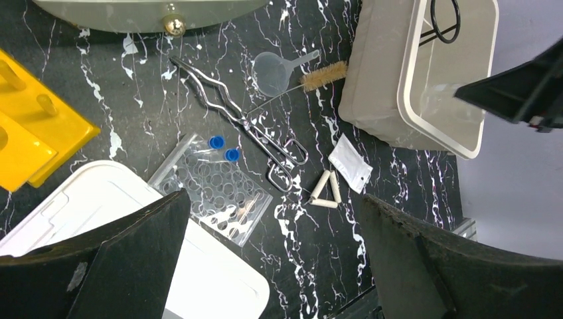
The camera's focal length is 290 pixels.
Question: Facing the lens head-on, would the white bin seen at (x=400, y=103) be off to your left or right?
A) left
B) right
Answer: A

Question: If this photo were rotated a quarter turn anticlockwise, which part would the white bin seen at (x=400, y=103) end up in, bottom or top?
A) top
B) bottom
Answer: A

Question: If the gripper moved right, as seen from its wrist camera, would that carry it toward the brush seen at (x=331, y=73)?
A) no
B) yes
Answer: B

